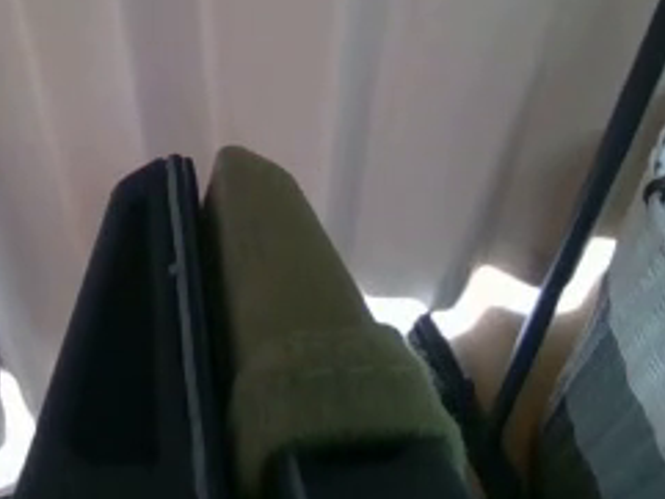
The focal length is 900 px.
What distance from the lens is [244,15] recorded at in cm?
82.9

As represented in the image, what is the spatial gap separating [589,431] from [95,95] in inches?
24.62

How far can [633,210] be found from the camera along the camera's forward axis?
3.058 ft

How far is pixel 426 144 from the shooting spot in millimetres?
1071

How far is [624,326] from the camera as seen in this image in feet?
3.090

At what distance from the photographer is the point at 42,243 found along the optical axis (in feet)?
3.130

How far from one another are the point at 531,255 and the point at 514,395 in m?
0.273

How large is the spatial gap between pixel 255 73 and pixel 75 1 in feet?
0.686

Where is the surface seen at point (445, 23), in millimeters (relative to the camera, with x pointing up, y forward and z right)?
(224, 936, 105)

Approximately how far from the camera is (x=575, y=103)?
110.1cm

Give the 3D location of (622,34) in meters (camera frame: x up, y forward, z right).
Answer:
(0.225, 1.028, 0.291)

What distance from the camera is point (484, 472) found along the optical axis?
119.2cm

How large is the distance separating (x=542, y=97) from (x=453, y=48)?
0.504 ft

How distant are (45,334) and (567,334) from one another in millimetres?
657

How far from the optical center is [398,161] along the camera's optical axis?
1083 millimetres

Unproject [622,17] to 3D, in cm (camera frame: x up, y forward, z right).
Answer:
(23.8, 101.0, 28.6)

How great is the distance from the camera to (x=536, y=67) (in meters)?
1.024

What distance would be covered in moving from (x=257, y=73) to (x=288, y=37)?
0.056 metres
